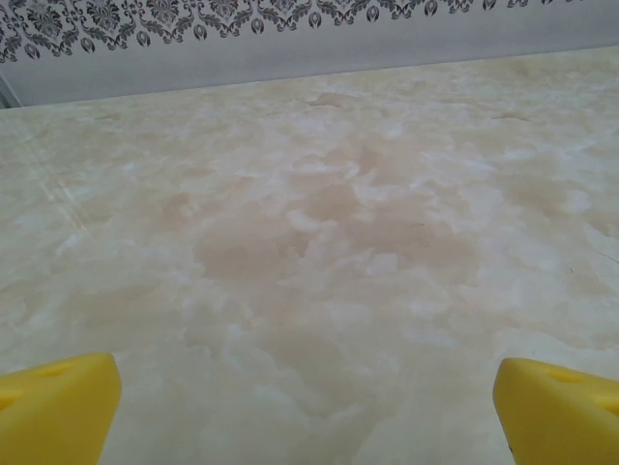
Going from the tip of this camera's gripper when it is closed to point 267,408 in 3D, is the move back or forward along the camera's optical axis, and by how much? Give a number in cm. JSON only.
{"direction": "forward", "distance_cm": 7.7}

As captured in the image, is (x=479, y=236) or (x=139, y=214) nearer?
(x=479, y=236)

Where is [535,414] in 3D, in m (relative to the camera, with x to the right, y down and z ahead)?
(0.048, 0.037, 0.078)

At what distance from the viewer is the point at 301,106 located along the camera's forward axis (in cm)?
35.6

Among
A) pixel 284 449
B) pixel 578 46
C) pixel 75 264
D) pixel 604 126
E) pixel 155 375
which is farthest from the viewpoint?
pixel 578 46

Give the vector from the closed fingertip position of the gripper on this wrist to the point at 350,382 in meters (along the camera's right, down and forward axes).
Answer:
(0.021, 0.033, 0.082)

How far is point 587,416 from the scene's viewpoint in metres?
0.06

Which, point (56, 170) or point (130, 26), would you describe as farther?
point (130, 26)

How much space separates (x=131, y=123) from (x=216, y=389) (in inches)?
11.11

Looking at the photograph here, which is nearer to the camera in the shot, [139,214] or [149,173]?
[139,214]

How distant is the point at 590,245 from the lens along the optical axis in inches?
8.63

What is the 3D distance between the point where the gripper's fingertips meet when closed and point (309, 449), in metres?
0.08

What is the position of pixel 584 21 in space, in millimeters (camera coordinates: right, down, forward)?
(289, -219, 387)

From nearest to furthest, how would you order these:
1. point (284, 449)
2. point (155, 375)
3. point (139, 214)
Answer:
point (284, 449), point (155, 375), point (139, 214)

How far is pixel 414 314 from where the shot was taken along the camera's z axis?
0.20 meters

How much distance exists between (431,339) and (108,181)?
0.854 feet

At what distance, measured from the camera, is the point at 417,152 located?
0.29 metres

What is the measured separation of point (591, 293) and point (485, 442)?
10.4 cm

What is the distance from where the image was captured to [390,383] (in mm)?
174

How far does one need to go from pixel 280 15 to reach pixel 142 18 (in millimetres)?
133

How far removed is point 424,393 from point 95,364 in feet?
0.45

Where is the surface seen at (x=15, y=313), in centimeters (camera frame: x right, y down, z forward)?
(-16.6, 4.5, 21.7)

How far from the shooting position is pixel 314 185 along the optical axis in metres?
0.28

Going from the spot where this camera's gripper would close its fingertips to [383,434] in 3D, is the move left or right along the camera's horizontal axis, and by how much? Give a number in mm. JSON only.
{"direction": "right", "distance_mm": 33}

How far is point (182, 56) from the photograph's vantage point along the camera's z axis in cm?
39.0

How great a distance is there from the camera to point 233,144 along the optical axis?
32.0 cm

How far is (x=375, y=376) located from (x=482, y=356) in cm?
5.2
